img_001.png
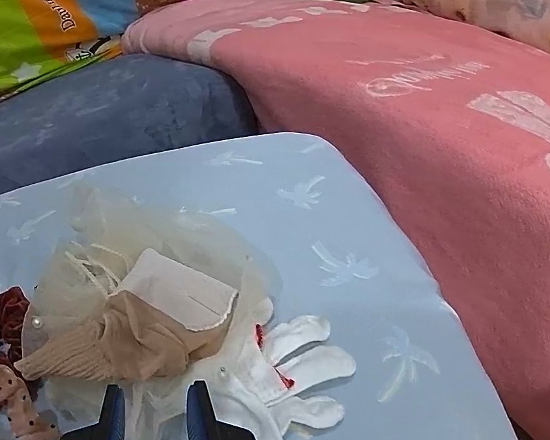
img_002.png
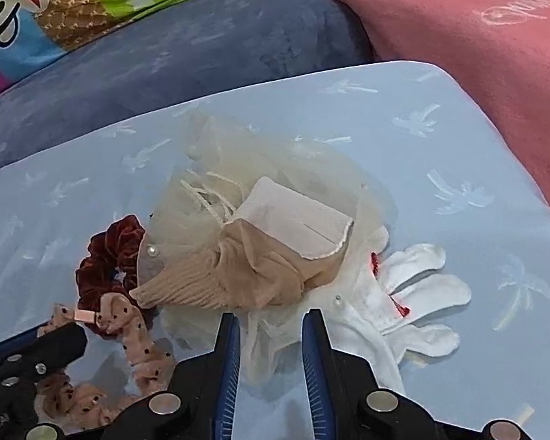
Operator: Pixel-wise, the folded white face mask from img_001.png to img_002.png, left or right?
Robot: Right
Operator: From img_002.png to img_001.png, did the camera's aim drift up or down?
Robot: Up
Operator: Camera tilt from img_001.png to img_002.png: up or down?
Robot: Down
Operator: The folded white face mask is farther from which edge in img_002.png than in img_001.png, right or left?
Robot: Left
